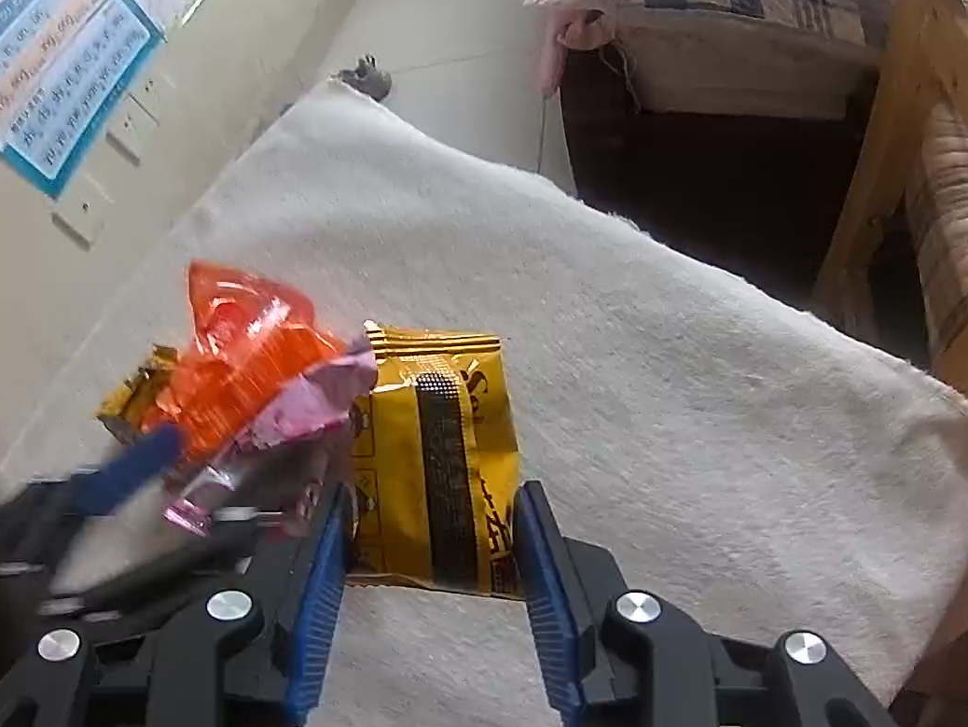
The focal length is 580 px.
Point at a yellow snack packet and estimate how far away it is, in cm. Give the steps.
Location: (436, 439)
Edges: (435, 587), (436, 332)
Span in pixels = sqrt((436 - 435)^2 + (587 - 332)^2) = 255 px
Actual span ≈ 5.8 cm
Depth = focal length * actual span / span in pixels = 580 * 5.8 / 255 = 13.2 cm
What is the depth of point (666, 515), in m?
0.219
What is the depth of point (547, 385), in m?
0.263
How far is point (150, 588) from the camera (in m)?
0.134
